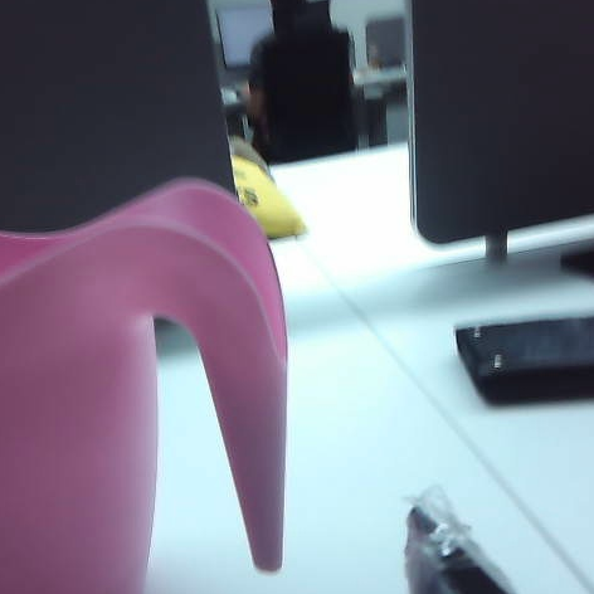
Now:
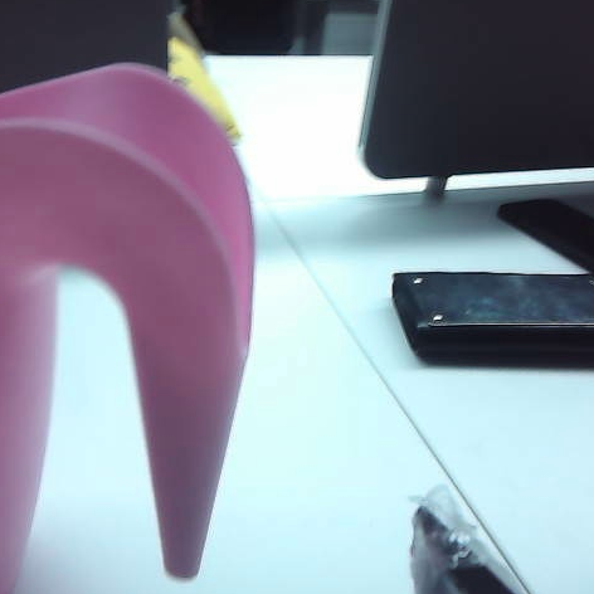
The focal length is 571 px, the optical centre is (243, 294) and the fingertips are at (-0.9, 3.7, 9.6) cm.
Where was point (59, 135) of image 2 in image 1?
[147, 229]
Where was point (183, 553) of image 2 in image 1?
[265, 543]
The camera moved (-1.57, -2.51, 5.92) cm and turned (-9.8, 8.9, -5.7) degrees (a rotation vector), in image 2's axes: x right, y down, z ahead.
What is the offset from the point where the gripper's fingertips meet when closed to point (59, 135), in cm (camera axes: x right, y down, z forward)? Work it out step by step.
In image 1: (147, 229)
Lens distortion: small
Without the rotation = (147, 229) rotated by (9.8, -8.9, 5.7) degrees = (60, 108)
Disparity in y = 108 - 135 = -27 px
Pixels from centre = 108 - 294 = -186 px
Depth = (focal length × move down - pixels from centre × move ahead) / disparity = (571 × (-2.51) - (-186) × 5.92) / (-27) = (-1433.21 - (-1101.12)) / (-27) = -332.09 / (-27) = 12.3 cm
Right of the camera = (x - centre x) × depth / focal length = (59 - 243) × 12.3 / 571 = -4.0 cm
Down from the camera = (y - centre y) × depth / focal length = (135 - 294) × 12.3 / 571 = -3.4 cm
From the fingertips = (right, down, depth) - fingertips = (-4.0, -3.4, 12.3) - (-0.9, 3.7, 9.6) = (-3.1, -7.1, 2.7) cm
Between the fingers? no
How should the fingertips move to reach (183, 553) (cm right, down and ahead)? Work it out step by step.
In image 1: (265, 543)
Lens distortion: small
Without the rotation = (265, 543) rotated by (9.8, -8.9, 5.7) degrees = (158, 432)
Disparity in y = 432 - 553 = -121 px
Pixels from centre = 432 - 294 = 138 px
Depth = (focal length × move down - pixels from centre × move ahead) / disparity = (571 × (-2.51) - 138 × 5.92) / (-121) = (-1433.21 - 816.96) / (-121) = -2250.17 / (-121) = 18.6 cm
Right of the camera = (x - centre x) × depth / focal length = (183 - 243) × 18.6 / 571 = -2.0 cm
Down from the camera = (y - centre y) × depth / focal length = (553 - 294) × 18.6 / 571 = 8.4 cm
From the fingertips = (right, down, depth) - fingertips = (-2.0, 8.4, 18.6) - (-0.9, 3.7, 9.6) = (-1.1, 4.7, 9.0) cm
Between the fingers? no
